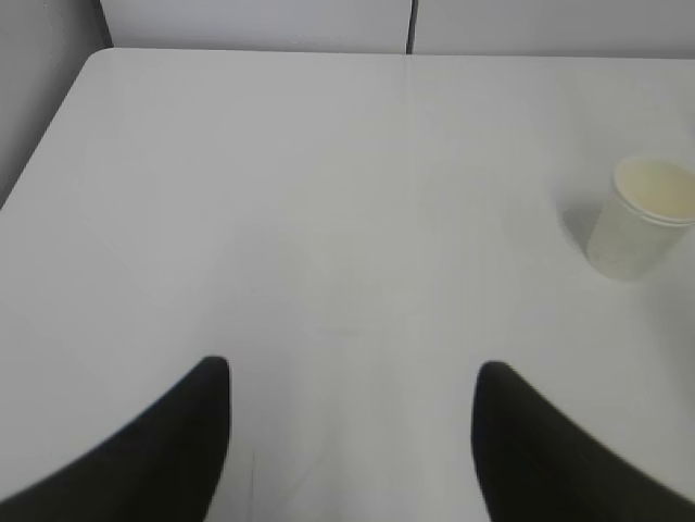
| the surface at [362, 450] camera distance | 35.5 centimetres. |
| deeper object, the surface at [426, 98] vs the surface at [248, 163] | The surface at [426, 98]. |
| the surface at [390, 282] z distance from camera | 45.0 centimetres. |
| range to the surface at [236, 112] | 60.8 centimetres. |
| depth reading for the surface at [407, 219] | 50.0 centimetres. |
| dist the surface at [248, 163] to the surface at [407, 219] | 17.6 centimetres. |
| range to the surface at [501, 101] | 63.0 centimetres. |
